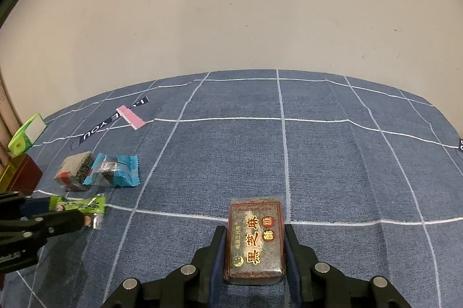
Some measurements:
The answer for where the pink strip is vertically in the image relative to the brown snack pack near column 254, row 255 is up.
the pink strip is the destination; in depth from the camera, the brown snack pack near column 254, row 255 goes farther
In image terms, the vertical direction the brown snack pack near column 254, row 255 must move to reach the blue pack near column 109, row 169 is up.
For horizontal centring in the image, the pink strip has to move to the right.
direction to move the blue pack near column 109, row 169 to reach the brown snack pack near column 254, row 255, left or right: right
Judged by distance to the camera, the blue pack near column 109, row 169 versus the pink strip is closer.
